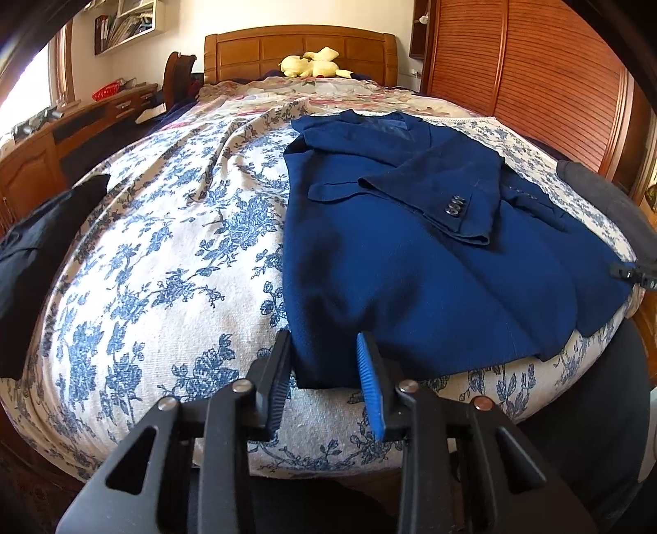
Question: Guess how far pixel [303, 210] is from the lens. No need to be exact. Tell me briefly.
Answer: 21cm or so.

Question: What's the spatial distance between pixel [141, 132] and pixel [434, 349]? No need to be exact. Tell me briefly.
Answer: Best guess: 150cm.

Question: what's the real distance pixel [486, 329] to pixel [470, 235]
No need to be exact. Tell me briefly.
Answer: About 10cm, straight-line.

